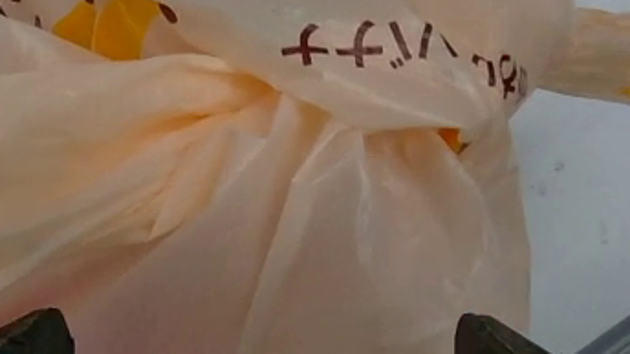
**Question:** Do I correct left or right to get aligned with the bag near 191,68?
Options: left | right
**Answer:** left

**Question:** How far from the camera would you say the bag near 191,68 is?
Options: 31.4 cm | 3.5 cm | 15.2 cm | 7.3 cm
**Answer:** 15.2 cm

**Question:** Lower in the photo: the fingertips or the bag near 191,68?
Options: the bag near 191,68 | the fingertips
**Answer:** the fingertips

